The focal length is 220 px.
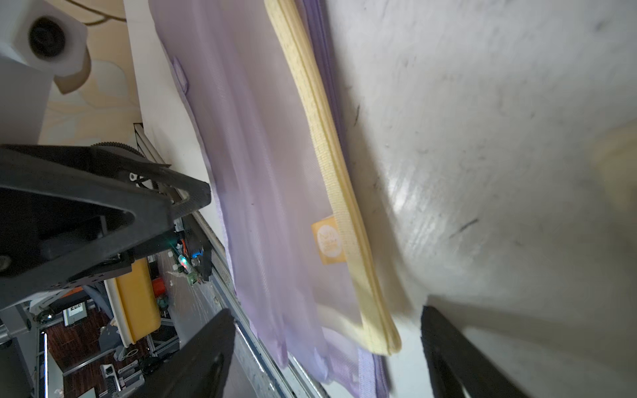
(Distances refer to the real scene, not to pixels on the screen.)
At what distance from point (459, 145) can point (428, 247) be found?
3.9cm

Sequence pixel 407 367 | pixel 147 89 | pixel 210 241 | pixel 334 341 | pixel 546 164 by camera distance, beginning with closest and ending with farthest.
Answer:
pixel 546 164
pixel 407 367
pixel 334 341
pixel 210 241
pixel 147 89

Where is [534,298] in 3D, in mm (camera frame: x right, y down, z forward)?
(67, 31, 71)

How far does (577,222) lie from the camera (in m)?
0.061

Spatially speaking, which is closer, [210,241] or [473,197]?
[473,197]

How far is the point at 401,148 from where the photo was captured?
0.296ft

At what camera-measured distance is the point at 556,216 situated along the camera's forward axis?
2.52 inches

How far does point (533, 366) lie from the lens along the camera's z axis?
0.245 feet

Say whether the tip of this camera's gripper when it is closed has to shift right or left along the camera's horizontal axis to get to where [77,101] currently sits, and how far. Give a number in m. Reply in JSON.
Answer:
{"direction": "left", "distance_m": 0.501}

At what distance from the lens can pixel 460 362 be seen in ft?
0.230

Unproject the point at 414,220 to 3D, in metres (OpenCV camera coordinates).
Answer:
(0.038, 0.010, 0.093)

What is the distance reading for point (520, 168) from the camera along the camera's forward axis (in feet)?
0.220

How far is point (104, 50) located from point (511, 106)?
66.9cm

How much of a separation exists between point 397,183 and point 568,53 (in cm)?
5.7

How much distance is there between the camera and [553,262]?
6.6 centimetres

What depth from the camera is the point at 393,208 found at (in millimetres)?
98

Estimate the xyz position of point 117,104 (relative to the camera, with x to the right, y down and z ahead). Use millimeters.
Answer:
(-460, -189, 496)

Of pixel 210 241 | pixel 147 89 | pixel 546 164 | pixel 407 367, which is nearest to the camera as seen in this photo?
pixel 546 164

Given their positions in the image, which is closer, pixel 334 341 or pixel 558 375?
pixel 558 375

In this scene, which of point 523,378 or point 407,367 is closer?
point 523,378

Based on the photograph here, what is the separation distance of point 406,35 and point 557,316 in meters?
0.098

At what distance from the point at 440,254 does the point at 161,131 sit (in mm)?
445

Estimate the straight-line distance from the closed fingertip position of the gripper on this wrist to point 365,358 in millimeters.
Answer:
45

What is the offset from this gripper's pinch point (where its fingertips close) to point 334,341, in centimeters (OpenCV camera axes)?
(0.6, 3.0, 3.6)

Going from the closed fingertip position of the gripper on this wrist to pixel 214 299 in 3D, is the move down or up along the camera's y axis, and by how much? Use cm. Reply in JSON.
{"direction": "down", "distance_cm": 8.7}

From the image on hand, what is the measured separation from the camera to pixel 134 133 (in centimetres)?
54.4

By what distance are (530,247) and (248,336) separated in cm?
26.9
